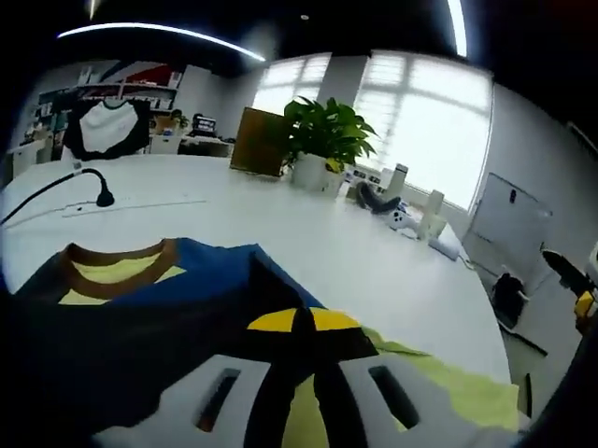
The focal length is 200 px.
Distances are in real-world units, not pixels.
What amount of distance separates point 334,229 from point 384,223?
25.7 cm

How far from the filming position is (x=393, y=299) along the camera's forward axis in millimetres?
216

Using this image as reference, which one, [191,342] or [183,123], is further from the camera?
[183,123]

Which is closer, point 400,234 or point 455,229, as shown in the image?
point 400,234

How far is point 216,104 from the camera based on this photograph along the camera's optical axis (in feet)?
13.122

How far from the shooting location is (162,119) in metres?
1.886

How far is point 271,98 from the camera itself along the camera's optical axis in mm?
3159

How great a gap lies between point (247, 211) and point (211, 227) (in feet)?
0.330

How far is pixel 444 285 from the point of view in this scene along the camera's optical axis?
0.282 m

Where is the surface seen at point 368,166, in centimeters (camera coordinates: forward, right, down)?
(221.7, 75.4, -66.4)

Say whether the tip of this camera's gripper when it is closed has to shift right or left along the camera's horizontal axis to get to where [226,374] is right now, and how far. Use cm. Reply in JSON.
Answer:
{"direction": "left", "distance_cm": 2.5}

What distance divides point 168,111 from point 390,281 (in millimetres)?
4957

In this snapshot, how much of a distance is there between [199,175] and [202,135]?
277.3 centimetres

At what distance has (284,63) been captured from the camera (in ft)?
9.492

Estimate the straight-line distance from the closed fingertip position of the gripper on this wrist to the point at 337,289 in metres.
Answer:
0.097

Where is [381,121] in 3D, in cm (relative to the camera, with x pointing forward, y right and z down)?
(202.7, 91.4, -120.7)

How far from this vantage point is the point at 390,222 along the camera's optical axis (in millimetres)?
551

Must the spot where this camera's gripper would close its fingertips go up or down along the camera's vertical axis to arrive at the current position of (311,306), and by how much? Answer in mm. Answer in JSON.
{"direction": "down", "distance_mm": 24}

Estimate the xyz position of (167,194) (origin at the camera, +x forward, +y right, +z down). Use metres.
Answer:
(0.307, -0.265, -0.052)

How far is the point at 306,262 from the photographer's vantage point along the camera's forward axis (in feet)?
0.811

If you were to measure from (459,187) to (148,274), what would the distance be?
2297 millimetres

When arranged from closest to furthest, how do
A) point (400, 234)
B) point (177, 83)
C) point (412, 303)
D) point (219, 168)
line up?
point (412, 303)
point (400, 234)
point (219, 168)
point (177, 83)

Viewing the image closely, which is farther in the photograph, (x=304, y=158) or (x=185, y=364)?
(x=304, y=158)

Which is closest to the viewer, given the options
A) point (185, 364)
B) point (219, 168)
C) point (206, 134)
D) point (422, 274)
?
point (185, 364)

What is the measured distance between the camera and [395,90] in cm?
182.8

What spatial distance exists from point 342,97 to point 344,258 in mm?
2661

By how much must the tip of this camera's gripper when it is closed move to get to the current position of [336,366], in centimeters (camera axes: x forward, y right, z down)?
(-7.0, 1.3, 0.0)
